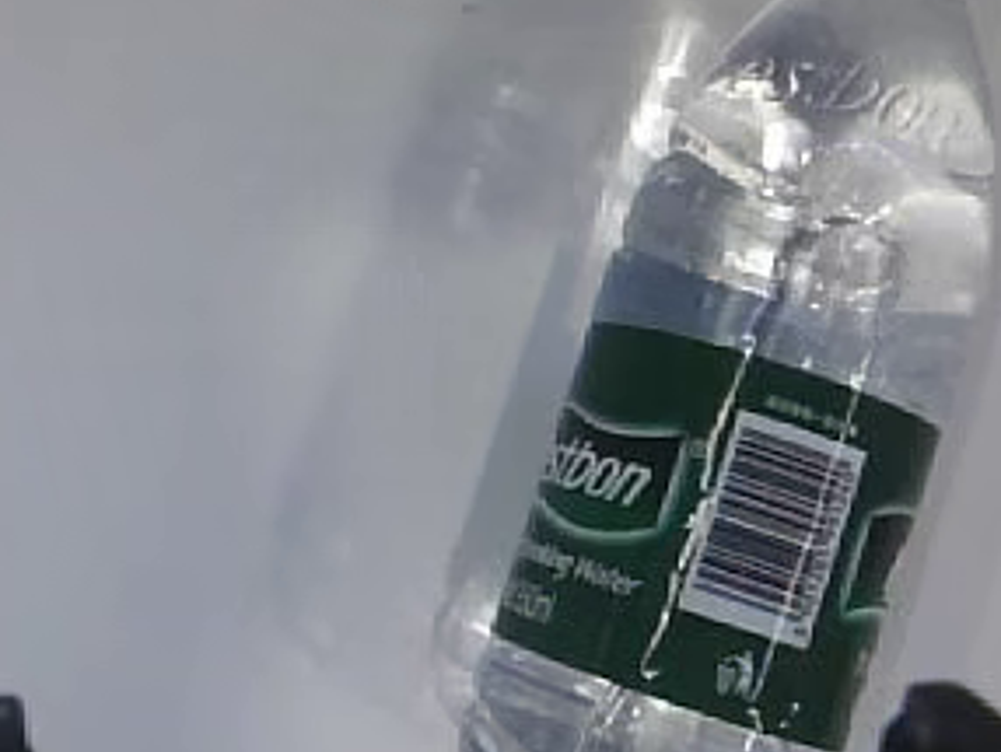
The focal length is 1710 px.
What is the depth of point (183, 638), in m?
0.305
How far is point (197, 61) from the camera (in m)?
0.309
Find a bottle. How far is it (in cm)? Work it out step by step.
Location: (652, 701)
Edge pixels: (598, 293), (953, 403)
Size in the image = √((953 - 598)² + (403 - 293)²) = 372 px
True size ≈ 5.8 cm
Depth = focal length × true size / size in the image = 1710 × 5.8 / 372 = 26.7 cm
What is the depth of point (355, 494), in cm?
30.8
